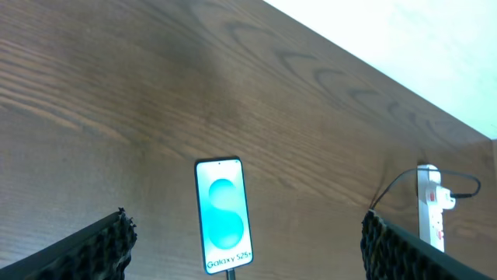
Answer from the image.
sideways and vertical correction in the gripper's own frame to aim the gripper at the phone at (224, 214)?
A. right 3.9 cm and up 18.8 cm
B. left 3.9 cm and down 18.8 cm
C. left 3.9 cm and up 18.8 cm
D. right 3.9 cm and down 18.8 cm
B
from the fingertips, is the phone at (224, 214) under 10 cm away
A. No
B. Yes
A
